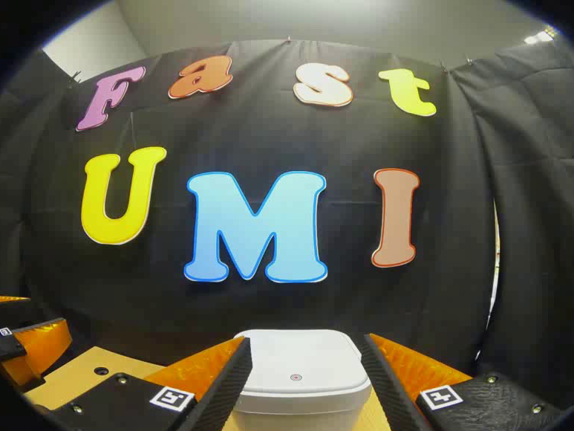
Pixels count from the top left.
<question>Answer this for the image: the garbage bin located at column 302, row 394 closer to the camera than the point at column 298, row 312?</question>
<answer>Yes</answer>
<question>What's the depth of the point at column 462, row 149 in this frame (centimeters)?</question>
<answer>About 58.1 cm from the camera.</answer>
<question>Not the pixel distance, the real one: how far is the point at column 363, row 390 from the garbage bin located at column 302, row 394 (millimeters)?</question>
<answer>Straight line: 72 mm.</answer>
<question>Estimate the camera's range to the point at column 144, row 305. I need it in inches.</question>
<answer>The point at column 144, row 305 sits about 20.3 in away.</answer>
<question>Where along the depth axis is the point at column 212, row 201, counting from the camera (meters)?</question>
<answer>Maybe 0.549 m.</answer>
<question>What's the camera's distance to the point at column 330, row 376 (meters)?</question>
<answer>The depth is 0.217 m.</answer>
